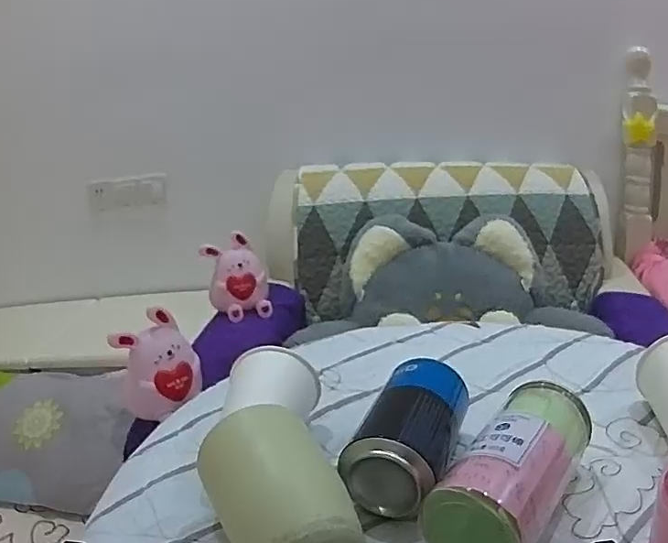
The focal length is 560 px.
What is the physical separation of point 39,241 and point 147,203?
403 millimetres

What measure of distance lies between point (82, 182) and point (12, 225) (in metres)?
0.31

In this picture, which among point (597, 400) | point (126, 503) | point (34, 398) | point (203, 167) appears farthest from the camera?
point (203, 167)

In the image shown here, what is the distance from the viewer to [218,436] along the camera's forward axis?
0.31 meters

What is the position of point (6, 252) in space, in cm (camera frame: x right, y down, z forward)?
(-102.4, -10.4, 156.9)

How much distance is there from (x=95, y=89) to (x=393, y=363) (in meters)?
1.23

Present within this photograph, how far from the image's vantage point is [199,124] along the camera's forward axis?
4.448ft

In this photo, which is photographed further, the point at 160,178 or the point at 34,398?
the point at 160,178

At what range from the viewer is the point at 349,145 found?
1320 mm

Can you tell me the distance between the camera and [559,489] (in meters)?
0.29

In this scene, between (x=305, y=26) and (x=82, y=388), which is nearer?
(x=82, y=388)

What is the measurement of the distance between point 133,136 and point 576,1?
113.2 centimetres

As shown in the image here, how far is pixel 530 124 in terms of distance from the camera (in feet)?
4.04

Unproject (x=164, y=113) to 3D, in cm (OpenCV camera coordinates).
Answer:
(-42.5, -41.7, 135.9)

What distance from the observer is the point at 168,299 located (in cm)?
148.6

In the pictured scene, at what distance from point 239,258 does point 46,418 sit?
20.06 inches

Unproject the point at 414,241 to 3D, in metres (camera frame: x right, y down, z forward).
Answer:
(0.153, -0.060, 1.070)

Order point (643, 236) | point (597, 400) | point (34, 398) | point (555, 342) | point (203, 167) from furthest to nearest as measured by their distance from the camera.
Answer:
point (203, 167) → point (643, 236) → point (34, 398) → point (555, 342) → point (597, 400)

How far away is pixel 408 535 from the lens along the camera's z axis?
0.31 metres

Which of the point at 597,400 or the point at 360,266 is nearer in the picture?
the point at 597,400

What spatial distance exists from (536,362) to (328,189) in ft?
2.60

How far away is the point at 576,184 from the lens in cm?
115.1

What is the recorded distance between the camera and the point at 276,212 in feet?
4.04
